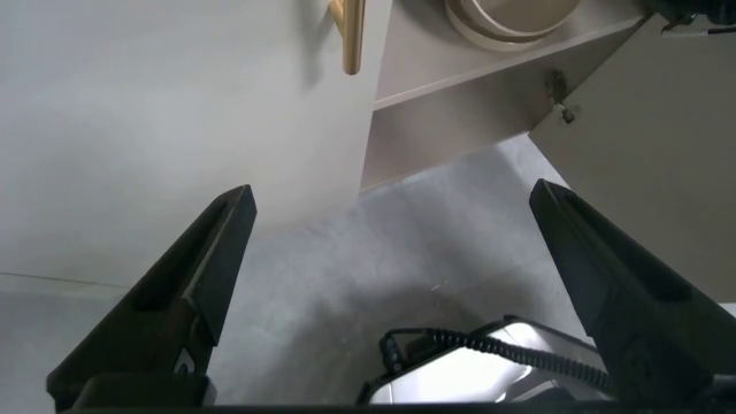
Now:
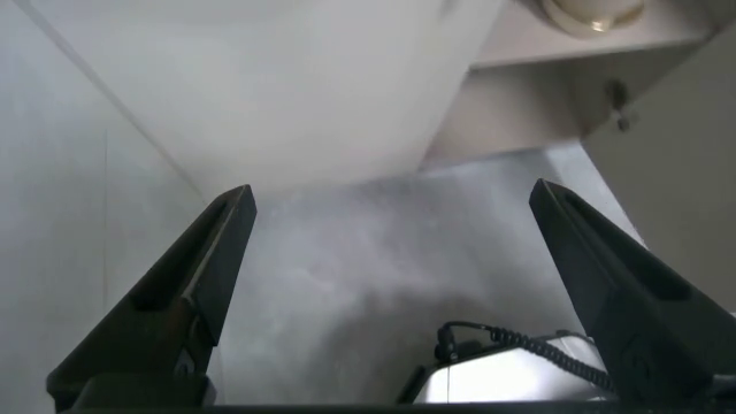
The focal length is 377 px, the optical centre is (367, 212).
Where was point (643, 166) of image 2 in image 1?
[593, 159]
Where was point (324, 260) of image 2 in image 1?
[275, 306]
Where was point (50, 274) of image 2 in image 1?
out of view
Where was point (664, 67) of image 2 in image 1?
[600, 56]
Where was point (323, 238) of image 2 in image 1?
[271, 282]
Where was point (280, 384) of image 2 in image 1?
out of view
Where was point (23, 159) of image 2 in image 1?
out of view
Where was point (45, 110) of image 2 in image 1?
out of view
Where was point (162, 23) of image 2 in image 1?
out of view
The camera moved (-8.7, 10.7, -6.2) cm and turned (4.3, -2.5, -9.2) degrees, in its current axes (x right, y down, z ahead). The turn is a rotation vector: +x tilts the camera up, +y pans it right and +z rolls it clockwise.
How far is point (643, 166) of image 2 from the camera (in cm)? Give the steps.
In image 1: (593, 159)
Lens distortion: small
With the camera's turn undone = (593, 159) rotated by (-4.3, 2.5, 9.2) degrees = (618, 225)
Parallax in y = 225 - 166 = 59 px
Pixels from centre = 225 - 212 = 13 px
Depth = (focal length * move down - pixels from centre * move ahead) / parallax = (377 * 10.7 - 13 * (-6.2)) / 59 = (4033.9 - (-80.6)) / 59 = 4114.5 / 59 = 69.7 cm
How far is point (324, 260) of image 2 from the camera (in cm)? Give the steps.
In image 1: (275, 306)
Lens distortion: small
With the camera's turn undone = (275, 306) rotated by (-4.3, 2.5, 9.2) degrees = (274, 320)
Parallax in y = 320 - 260 = 60 px
Pixels from centre = 320 - 212 = 108 px
Depth = (focal length * move down - pixels from centre * move ahead) / parallax = (377 * 10.7 - 108 * (-6.2)) / 60 = (4033.9 - (-669.6)) / 60 = 4703.5 / 60 = 78.4 cm
